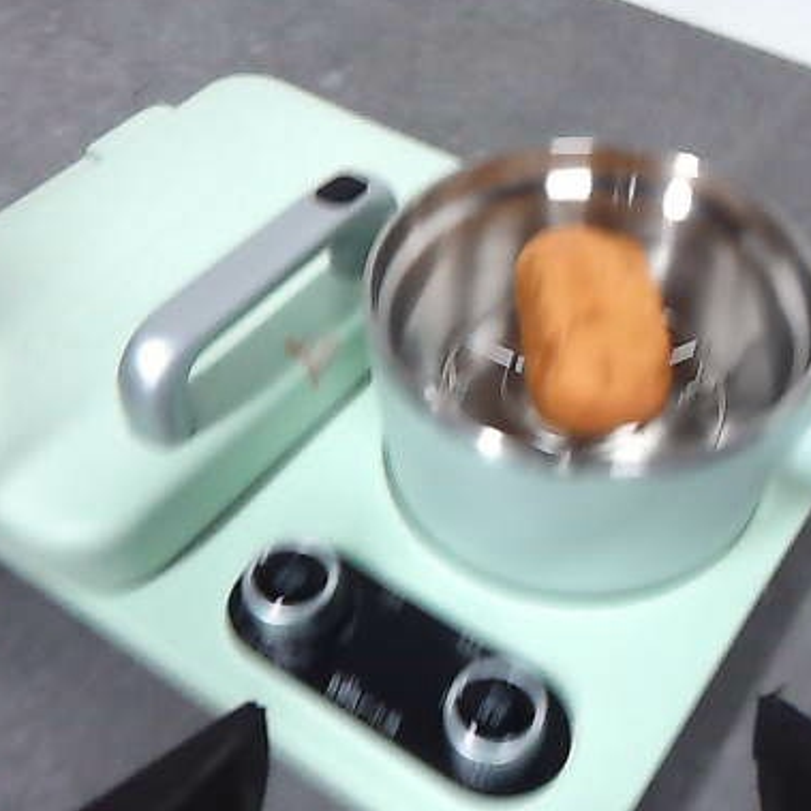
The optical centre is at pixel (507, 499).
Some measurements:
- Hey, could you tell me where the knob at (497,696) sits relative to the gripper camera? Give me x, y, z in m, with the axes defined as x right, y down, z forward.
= (-0.003, 0.064, 0.312)
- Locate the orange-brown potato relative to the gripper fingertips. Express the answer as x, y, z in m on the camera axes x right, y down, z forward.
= (0.027, -0.090, 0.200)
